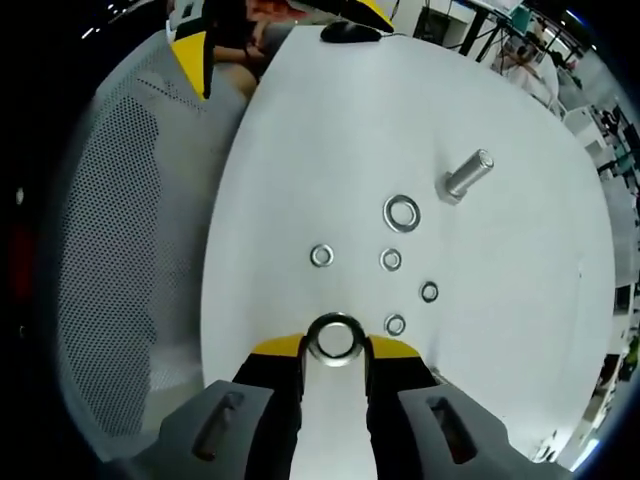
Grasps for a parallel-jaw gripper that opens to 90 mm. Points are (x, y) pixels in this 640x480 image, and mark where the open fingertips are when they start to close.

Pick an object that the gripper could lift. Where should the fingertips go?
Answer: [[448, 153], [482, 199]]

